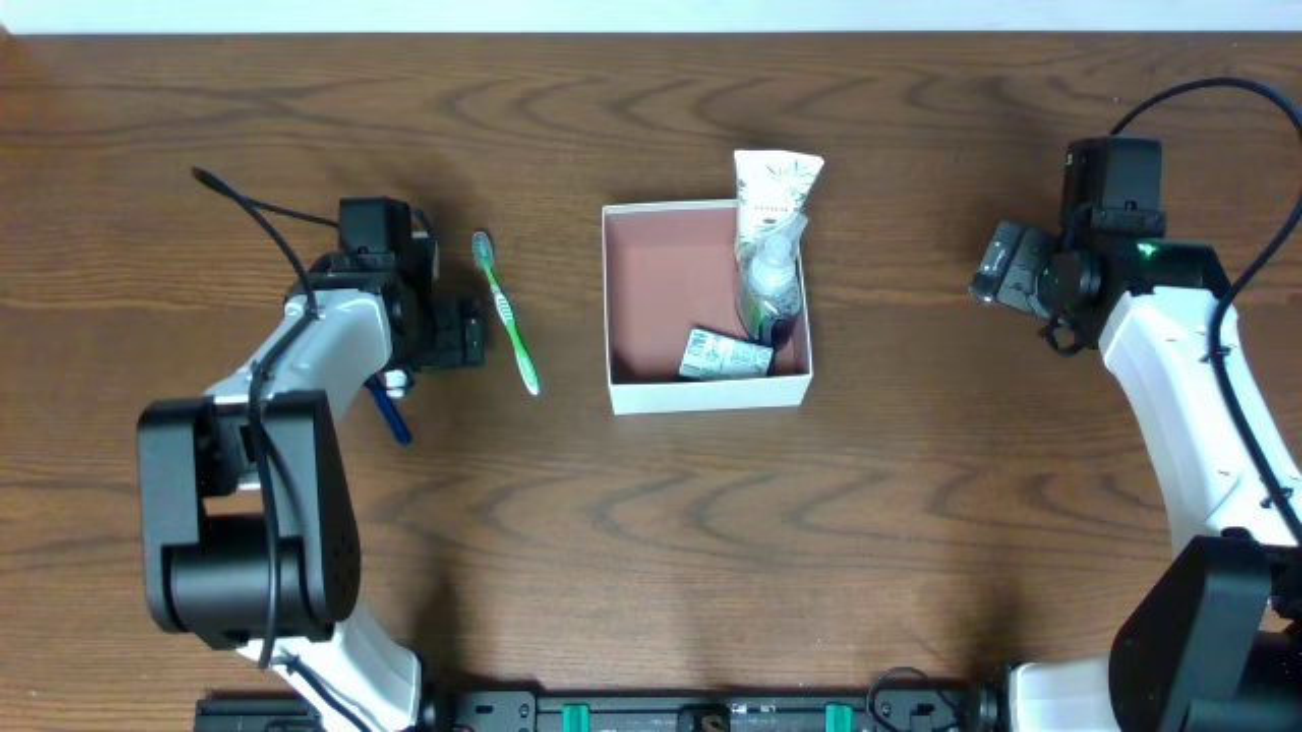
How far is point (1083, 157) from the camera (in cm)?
64.7
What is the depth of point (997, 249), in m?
0.78
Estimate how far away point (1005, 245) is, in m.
0.78
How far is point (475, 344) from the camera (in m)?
0.88
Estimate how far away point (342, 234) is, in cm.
73.9
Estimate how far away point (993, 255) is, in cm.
77.8
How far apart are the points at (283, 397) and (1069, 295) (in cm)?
47.9
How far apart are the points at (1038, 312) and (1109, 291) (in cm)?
18.9
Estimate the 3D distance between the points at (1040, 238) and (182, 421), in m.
0.63
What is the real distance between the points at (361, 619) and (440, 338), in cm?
31.5
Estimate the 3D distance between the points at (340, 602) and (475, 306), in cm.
42.8
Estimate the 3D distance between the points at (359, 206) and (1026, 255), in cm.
53.8
